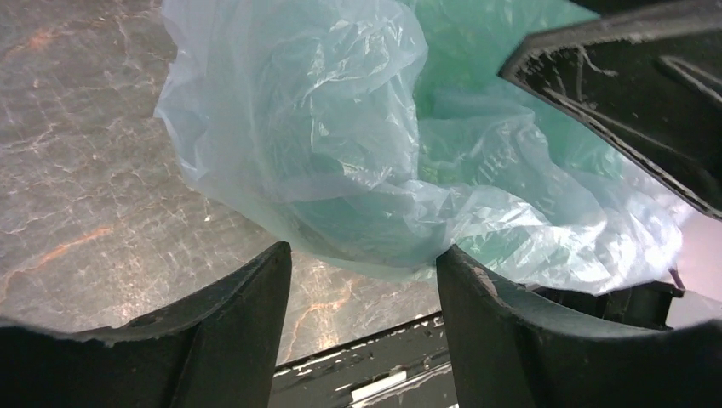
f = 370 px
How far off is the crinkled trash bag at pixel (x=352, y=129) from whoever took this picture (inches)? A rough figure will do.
5 inches.
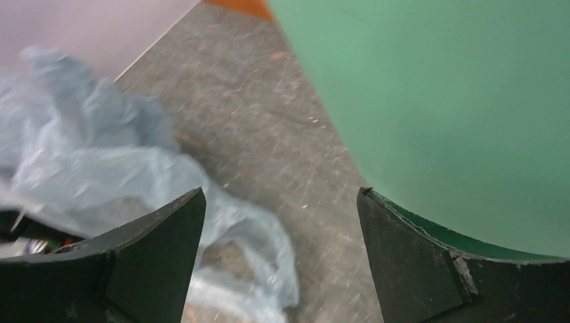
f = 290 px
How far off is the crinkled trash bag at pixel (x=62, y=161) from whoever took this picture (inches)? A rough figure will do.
9 inches.
